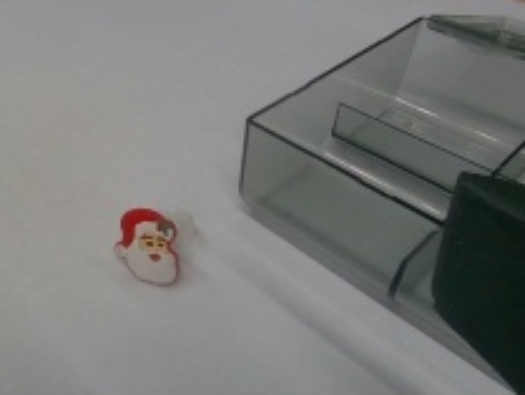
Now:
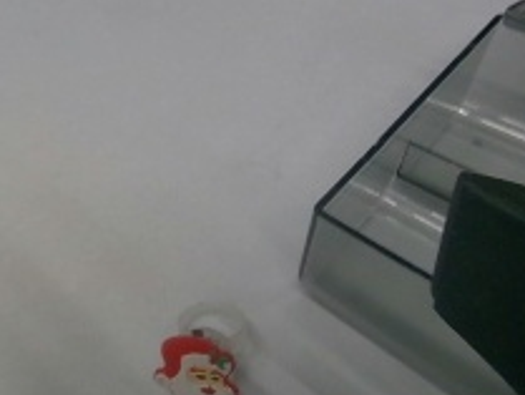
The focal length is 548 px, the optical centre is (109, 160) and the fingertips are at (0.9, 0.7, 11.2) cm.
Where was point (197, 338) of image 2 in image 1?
[148, 209]
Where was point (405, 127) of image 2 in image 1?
[333, 80]
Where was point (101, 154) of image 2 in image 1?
[94, 114]
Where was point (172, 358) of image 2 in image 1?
[128, 229]
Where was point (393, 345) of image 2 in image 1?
[309, 245]
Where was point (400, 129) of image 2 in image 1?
[329, 80]
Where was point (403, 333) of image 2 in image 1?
[320, 239]
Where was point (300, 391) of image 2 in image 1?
[231, 274]
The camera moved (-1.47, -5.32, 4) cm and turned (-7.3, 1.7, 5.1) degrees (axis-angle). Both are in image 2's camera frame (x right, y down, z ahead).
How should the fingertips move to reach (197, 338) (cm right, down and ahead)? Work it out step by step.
Match in image 1: (148, 209)
Lens distortion: small
Without the rotation = (148, 209) rotated by (7.3, -1.7, -5.1) degrees = (133, 136)
Parallax in y = 136 - 338 = -202 px
Pixels from centre = 136 - 160 = -24 px
Depth = (focal length * move down - pixels from centre * move ahead) / parallax = (548 * (-5.32) - (-24) * 4) / (-202) = (-2915.36 - (-96)) / (-202) = -2819.36 / (-202) = 14.0 cm
Right of the camera = (x - centre x) * depth / focal length = (197 - 109) * 14.0 / 548 = 2.2 cm
Down from the camera = (y - centre y) * depth / focal length = (338 - 160) * 14.0 / 548 = 4.5 cm
Offset = (right, down, depth) - fingertips = (2.2, 4.5, 14.0) - (0.9, 0.7, 11.2) = (1.3, 3.8, 2.8) cm
Would the fingertips close on that exact spot? no
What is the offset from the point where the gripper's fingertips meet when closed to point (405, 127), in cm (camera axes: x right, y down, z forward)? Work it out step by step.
Match in image 1: (333, 80)
Lens distortion: small
Without the rotation = (333, 80) rotated by (7.3, -1.7, -5.1) degrees = (309, -11)
Parallax in y = -11 - 127 = -138 px
Pixels from centre = -11 - 160 = -171 px
Depth = (focal length * move down - pixels from centre * move ahead) / parallax = (548 * (-5.32) - (-171) * 4) / (-138) = (-2915.36 - (-684)) / (-138) = -2231.36 / (-138) = 16.2 cm
Right of the camera = (x - centre x) * depth / focal length = (405 - 109) * 16.2 / 548 = 8.8 cm
Down from the camera = (y - centre y) * depth / focal length = (127 - 160) * 16.2 / 548 = -1.0 cm
Offset = (right, down, depth) - fingertips = (8.8, -1.0, 16.2) - (0.9, 0.7, 11.2) = (7.9, -1.7, 5.0) cm
Would the fingertips close on that exact spot? no
